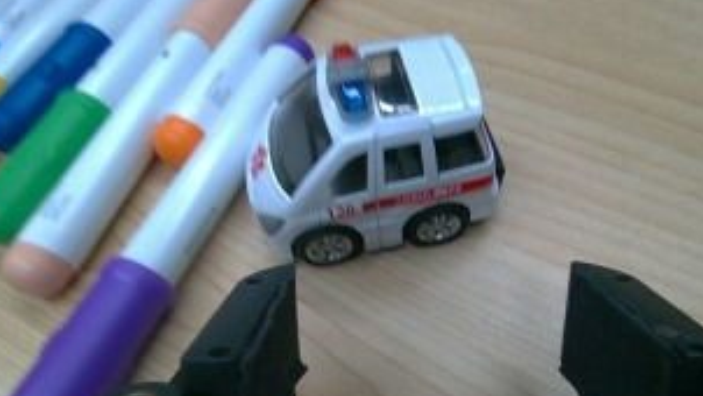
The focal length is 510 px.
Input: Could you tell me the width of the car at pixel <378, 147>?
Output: 5.9 cm
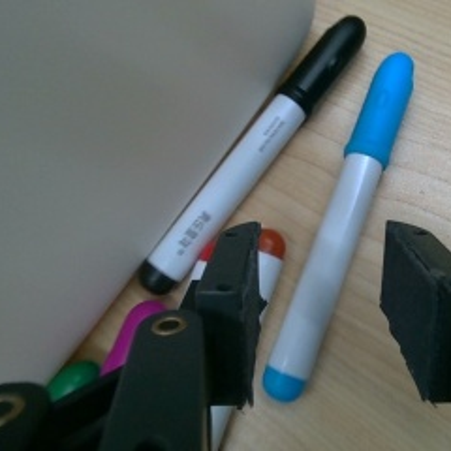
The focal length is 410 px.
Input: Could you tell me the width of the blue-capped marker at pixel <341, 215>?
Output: 1.3 cm
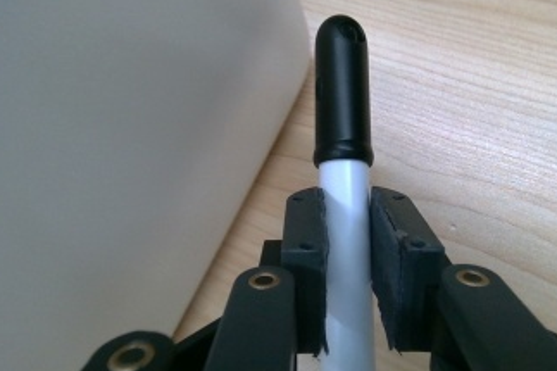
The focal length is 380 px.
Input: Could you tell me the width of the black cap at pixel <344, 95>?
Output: 1.4 cm
